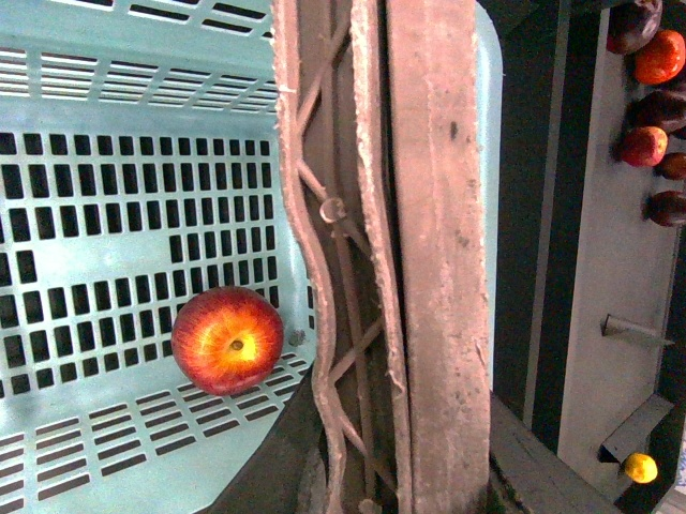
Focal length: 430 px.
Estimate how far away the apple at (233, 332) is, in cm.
30.9
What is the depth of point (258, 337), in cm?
31.9
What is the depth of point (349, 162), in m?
0.071
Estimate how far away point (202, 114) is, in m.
0.318
